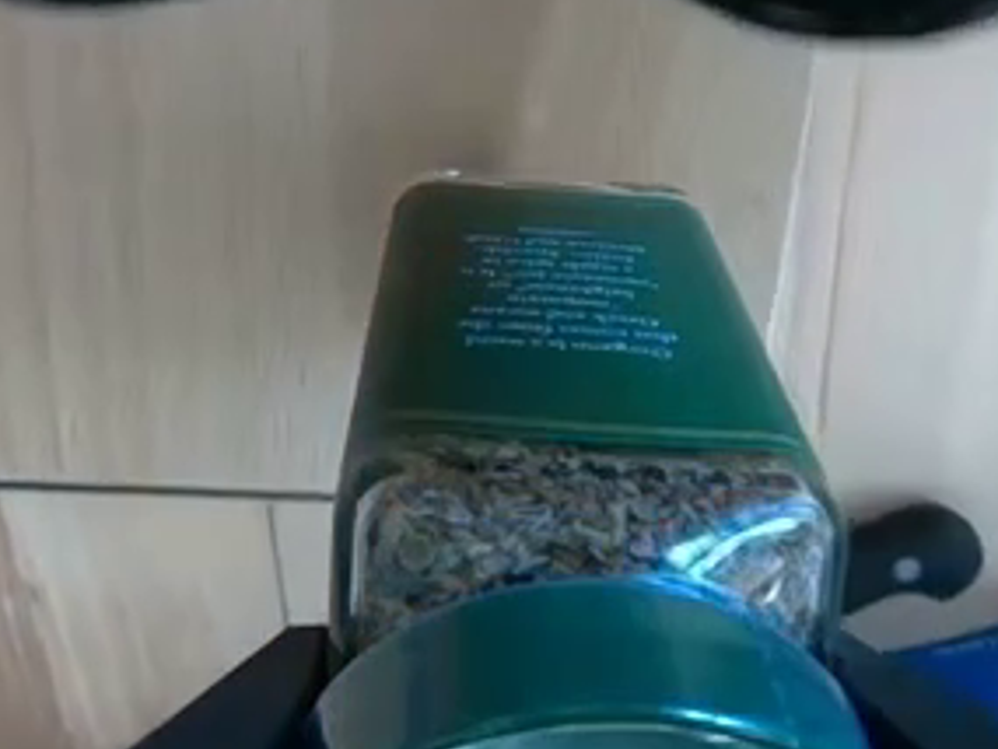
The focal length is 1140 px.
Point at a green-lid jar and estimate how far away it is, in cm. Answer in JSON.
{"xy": [590, 635], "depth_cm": 7.2}
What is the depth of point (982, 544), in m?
0.25
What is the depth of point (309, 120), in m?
0.21
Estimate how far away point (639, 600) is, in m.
0.07
